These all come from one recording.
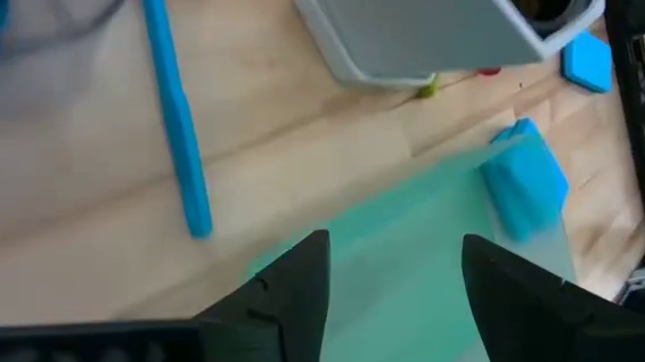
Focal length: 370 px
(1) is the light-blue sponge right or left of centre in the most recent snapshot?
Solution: right
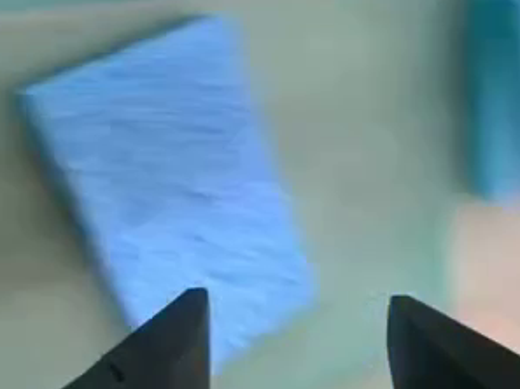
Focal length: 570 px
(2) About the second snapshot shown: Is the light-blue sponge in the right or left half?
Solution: left
